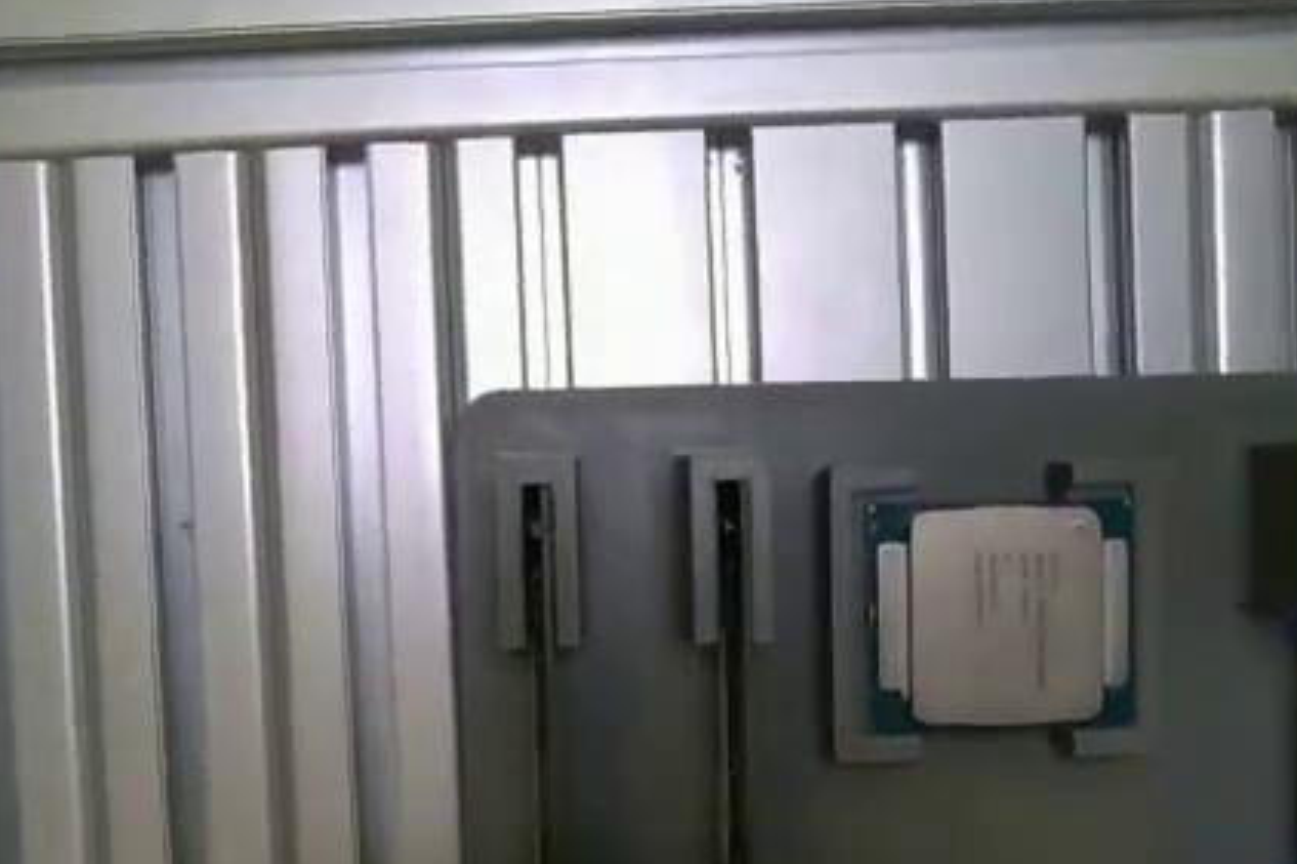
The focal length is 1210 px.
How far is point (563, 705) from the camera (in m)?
0.246
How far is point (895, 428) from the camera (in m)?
0.245
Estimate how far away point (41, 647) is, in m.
0.254
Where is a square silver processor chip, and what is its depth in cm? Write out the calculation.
Pixel: (1009, 582)
Opposite edges: (1008, 505), (1008, 724)
Size in pixels = 724 - 505 = 219 px
Actual size: about 4.2 cm
Distance = focal length * actual size / size in pixels = 1210 * 4.2 / 219 = 23.2 cm
